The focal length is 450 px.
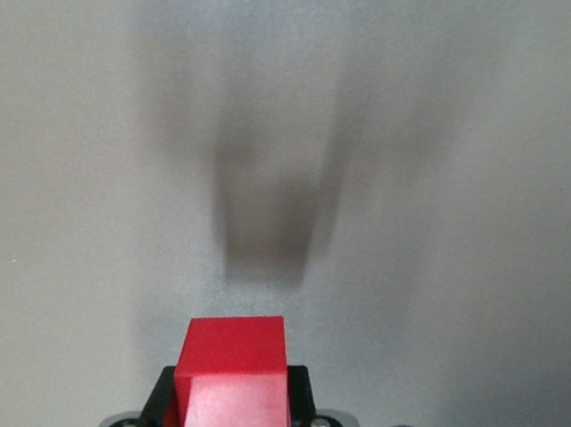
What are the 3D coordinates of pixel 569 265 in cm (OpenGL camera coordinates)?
(12.7, -2.3, -20.4)

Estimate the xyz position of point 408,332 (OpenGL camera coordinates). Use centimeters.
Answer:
(5.9, -5.8, -21.7)

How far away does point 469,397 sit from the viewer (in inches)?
9.03

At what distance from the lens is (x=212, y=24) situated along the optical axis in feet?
0.568

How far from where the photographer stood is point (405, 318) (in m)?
0.214

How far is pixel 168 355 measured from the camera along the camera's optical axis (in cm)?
22.4

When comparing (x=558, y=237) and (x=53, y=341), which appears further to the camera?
(x=53, y=341)

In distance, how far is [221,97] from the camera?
18.2 cm

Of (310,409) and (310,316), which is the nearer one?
(310,409)

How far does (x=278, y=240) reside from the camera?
0.663 ft

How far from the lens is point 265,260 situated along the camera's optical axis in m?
0.206

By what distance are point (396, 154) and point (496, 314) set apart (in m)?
0.092

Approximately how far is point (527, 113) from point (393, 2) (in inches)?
2.73

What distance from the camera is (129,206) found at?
0.198m

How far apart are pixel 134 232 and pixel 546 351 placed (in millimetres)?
204

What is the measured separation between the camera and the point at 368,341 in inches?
8.64

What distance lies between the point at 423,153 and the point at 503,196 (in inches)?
1.57

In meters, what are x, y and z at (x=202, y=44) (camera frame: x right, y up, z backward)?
(-0.033, 0.066, -0.176)

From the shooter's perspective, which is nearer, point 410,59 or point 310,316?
point 410,59

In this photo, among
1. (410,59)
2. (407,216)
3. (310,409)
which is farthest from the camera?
(407,216)

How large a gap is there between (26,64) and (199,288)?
0.121m

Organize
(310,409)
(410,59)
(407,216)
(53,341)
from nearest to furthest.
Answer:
1. (310,409)
2. (410,59)
3. (407,216)
4. (53,341)

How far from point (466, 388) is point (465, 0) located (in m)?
0.179
